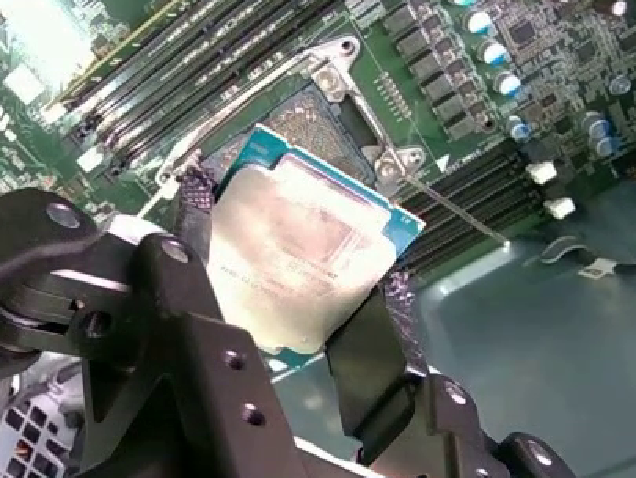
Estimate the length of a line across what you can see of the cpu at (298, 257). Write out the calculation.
Actual span ≈ 4.2 cm
Endpoints: (214, 207), (365, 298)
Span in pixels = √((365 - 214)² + (298 - 207)²) = 176 px
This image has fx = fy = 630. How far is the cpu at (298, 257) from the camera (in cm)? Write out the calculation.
Distance from the camera = focal length × actual span / span in pixels = 630 × 4.2 / 176 = 15.0 cm
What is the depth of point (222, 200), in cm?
13.6
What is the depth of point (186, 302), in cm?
9.9
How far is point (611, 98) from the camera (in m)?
0.252
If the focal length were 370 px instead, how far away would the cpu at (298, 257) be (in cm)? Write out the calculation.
Distance from the camera = focal length × actual span / span in pixels = 370 × 4.2 / 176 = 8.8 cm
